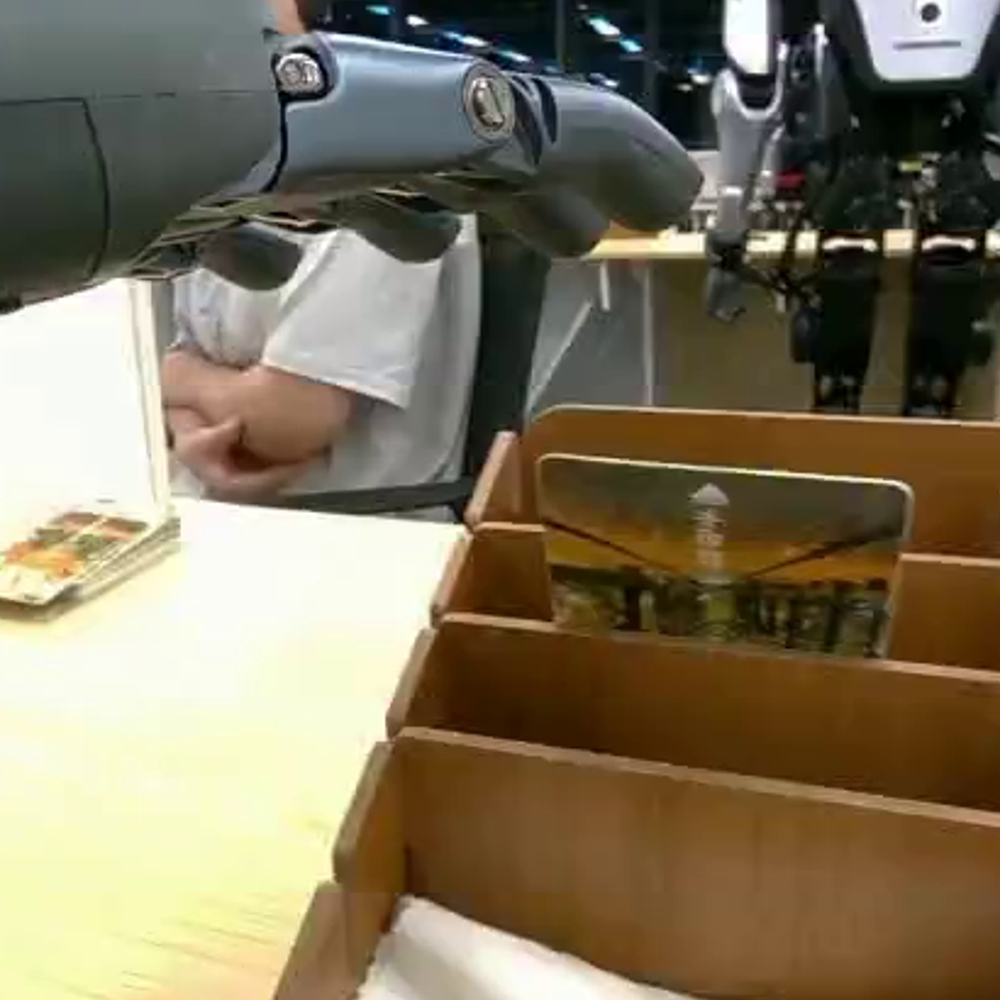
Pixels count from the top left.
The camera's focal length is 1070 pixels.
**How far into the scene is the card at pixel (728, 554), counting from the camera? I need it in centimetres.**
16.9 centimeters, roughly.

**So how long's the card at pixel (728, 554)? I need it in centimetres.**
It's 5.4 centimeters long.

